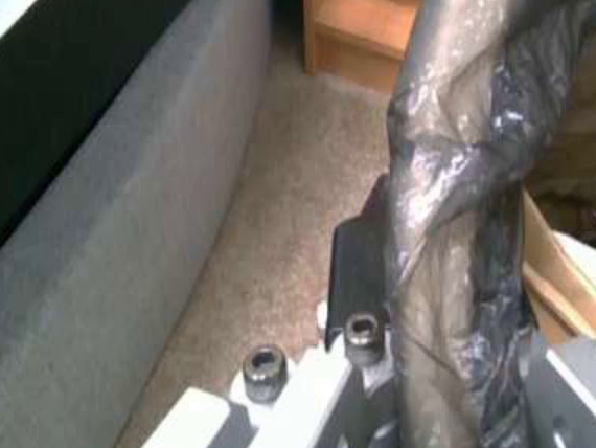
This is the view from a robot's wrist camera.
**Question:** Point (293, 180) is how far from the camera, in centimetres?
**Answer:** 58.7 centimetres

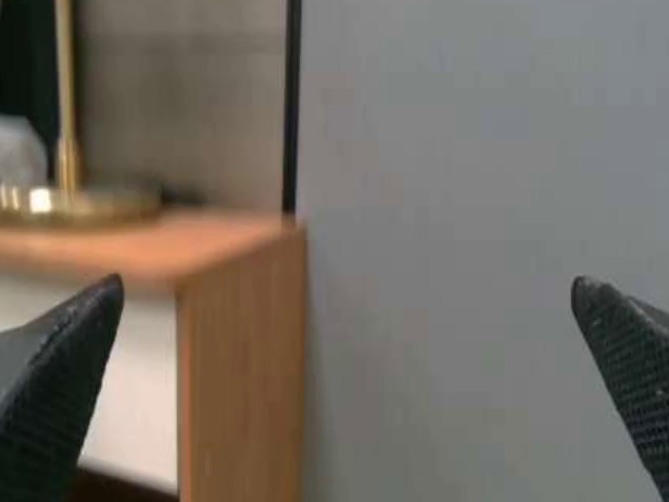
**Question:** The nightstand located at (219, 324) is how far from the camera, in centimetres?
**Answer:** 50.5 centimetres

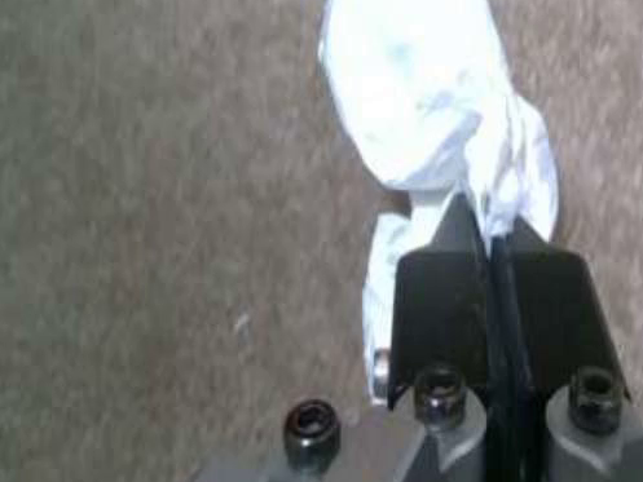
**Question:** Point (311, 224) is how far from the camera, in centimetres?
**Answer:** 16.4 centimetres

